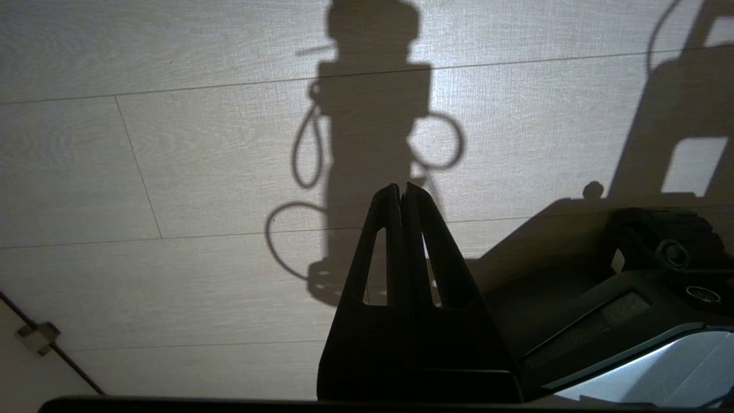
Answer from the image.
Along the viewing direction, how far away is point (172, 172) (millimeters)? Roughly 487mm.
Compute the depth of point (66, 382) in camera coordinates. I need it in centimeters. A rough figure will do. About 63cm.
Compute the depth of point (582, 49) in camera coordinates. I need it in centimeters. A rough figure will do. I'd say 42cm.
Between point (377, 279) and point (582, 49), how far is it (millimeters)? Around 380mm.
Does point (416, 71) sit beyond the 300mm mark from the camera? yep
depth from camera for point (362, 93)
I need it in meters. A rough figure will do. It's roughly 0.44m from the lens.
